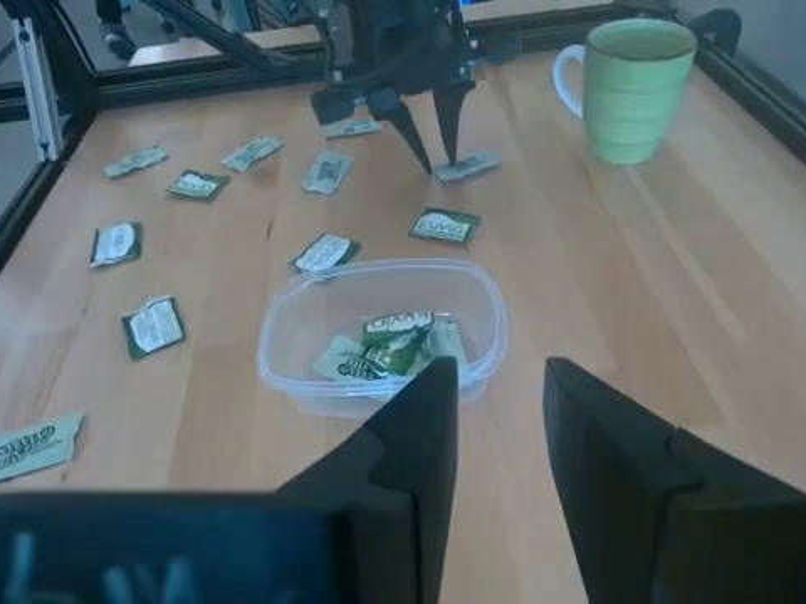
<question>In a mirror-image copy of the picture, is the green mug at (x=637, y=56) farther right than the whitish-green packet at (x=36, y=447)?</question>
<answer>No</answer>
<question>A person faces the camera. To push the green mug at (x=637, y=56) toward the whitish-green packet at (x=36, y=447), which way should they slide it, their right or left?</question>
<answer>Right</answer>
